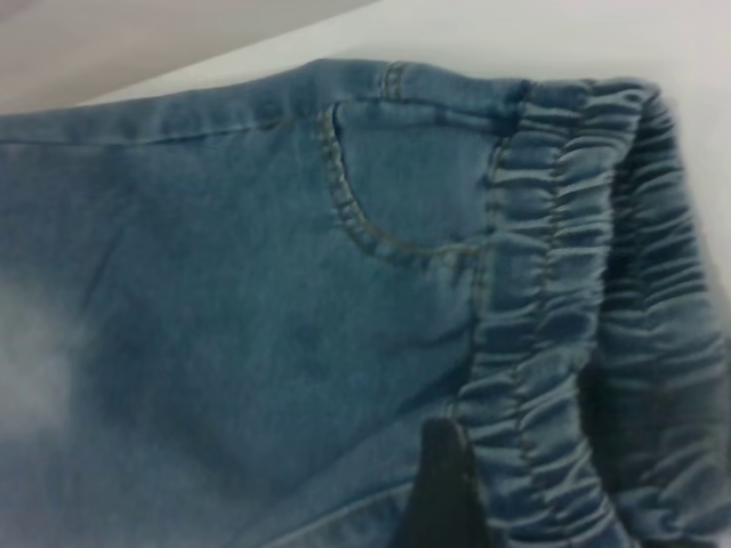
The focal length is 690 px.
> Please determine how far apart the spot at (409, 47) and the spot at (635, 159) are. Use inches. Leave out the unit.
5
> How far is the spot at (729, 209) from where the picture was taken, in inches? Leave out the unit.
9
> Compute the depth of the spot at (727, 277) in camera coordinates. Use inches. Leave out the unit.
9
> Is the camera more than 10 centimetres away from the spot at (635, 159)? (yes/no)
Yes
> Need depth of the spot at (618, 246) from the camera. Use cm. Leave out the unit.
23
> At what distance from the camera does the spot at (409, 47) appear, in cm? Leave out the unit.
31
